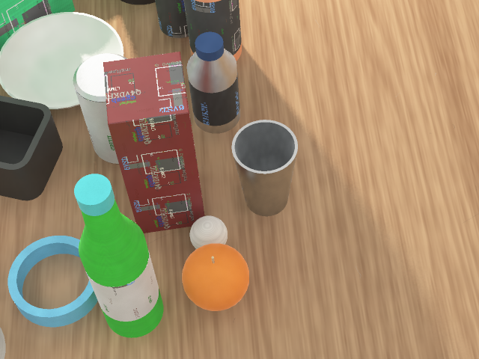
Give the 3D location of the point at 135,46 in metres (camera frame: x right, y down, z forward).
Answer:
(-0.130, -0.166, 1.097)

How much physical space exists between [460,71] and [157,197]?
0.411 metres

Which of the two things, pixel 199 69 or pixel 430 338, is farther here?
pixel 199 69

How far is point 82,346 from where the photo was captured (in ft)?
2.886

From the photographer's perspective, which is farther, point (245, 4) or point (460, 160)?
point (245, 4)

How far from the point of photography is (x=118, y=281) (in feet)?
2.555

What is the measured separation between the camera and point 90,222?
2.372 feet

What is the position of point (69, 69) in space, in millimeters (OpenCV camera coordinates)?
(-208, -136, 1077)

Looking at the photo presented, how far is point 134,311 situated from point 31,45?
418 millimetres

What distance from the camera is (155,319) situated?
87.6cm

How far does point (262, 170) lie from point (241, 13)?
0.849 feet

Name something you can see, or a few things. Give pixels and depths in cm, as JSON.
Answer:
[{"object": "box", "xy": [154, 140], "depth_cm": 81.2}, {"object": "cup", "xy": [265, 155], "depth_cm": 94.0}]

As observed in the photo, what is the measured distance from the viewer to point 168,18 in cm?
106.9

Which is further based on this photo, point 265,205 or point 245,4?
point 245,4

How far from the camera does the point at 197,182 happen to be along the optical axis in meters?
0.881

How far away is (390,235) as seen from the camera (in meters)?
0.933

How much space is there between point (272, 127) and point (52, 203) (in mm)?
265

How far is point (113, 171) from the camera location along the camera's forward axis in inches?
39.17
